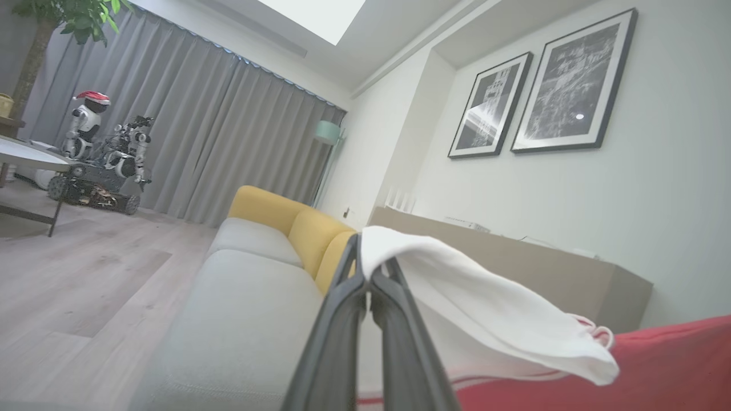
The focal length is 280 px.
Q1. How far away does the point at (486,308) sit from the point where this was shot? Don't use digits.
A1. Eleven centimetres.

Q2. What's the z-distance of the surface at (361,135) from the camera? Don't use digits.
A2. Two hundred ninety-six centimetres.

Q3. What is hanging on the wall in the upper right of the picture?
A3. Two framed pictures

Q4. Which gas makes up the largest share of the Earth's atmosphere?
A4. Nitrogen

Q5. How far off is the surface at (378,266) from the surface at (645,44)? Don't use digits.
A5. One hundred fifty-eight centimetres.

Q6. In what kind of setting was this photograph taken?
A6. It was taken in an indoor room resembling a living room, with a light wood-look floor.

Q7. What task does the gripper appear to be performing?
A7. The gripper appears to be picking up or handling a piece of red and white fabric.

